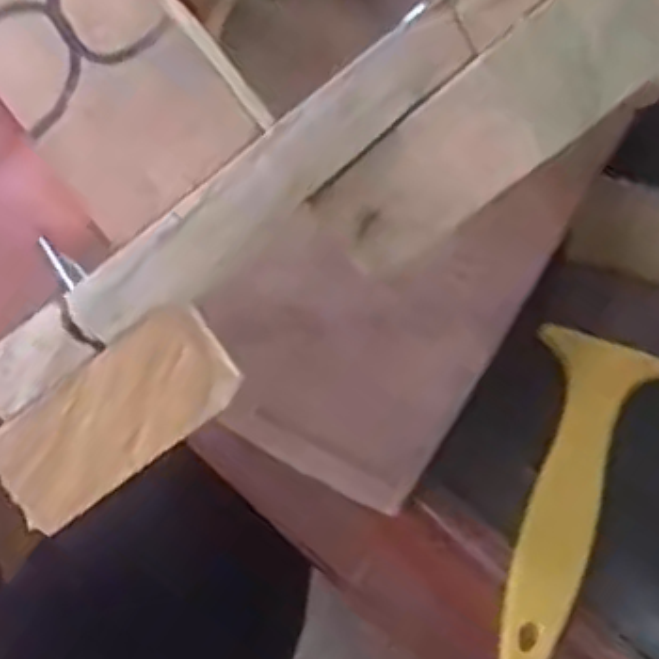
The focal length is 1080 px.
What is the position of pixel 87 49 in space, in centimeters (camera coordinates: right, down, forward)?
(-5.1, -5.9, 22.4)

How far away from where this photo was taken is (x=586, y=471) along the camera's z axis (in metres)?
0.349

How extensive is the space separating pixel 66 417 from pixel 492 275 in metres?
0.196

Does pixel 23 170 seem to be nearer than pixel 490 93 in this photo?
No

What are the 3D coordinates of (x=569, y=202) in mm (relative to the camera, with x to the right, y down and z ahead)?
(83, -44, 381)

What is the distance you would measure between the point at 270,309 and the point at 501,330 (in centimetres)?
7.7

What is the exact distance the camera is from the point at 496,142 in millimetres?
204

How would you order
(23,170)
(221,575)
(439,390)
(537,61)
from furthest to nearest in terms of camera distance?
(221,575), (439,390), (23,170), (537,61)

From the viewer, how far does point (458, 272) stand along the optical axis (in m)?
0.372

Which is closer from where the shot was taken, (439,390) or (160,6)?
(160,6)

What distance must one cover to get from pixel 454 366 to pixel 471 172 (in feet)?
0.496

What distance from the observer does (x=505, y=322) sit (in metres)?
0.363

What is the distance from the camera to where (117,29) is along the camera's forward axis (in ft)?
0.732

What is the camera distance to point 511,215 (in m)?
0.379

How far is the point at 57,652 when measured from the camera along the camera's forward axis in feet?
1.585

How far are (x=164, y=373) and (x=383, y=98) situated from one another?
6.8 cm

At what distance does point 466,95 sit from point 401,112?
13 mm

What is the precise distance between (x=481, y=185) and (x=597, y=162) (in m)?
0.194

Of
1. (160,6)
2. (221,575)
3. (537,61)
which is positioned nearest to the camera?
(537,61)

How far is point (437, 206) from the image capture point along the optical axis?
0.698ft

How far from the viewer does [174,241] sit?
209 mm

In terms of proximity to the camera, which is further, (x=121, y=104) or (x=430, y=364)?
(x=430, y=364)

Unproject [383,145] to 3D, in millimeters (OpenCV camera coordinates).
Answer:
(11, -36, 213)
